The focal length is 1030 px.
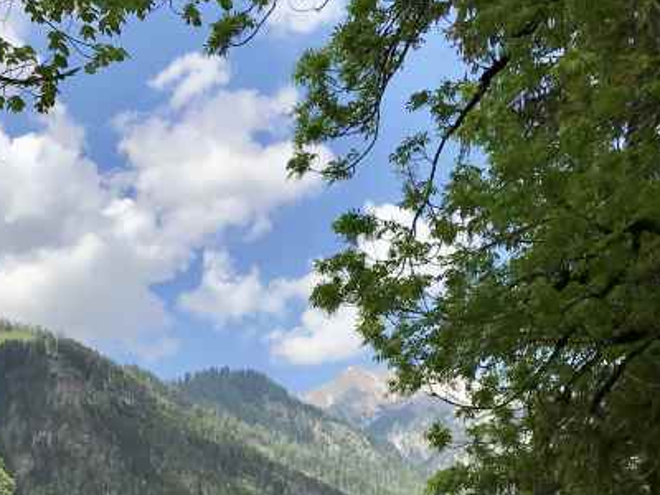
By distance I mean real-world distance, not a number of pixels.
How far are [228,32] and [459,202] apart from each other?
2606mm

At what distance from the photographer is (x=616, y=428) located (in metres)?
11.2

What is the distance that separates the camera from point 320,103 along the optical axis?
1038cm

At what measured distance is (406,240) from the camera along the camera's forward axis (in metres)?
10.0

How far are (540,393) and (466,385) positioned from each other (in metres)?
0.94

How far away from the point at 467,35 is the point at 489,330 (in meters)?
3.55

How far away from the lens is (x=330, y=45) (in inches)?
412

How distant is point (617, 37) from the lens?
9102 mm

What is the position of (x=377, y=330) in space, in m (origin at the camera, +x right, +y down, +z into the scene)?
(0.42, 0.78, 9.61)

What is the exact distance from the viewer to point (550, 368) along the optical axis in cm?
1023

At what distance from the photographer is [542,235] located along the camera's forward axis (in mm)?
8656

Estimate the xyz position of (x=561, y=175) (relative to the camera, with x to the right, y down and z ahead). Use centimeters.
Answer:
(170, -51, 809)

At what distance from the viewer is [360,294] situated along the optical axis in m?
9.62

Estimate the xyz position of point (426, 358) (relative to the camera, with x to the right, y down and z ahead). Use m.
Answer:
(0.87, 1.04, 9.62)

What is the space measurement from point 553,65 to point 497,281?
6.00ft

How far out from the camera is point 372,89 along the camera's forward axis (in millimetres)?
10661

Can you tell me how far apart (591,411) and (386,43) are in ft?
14.0
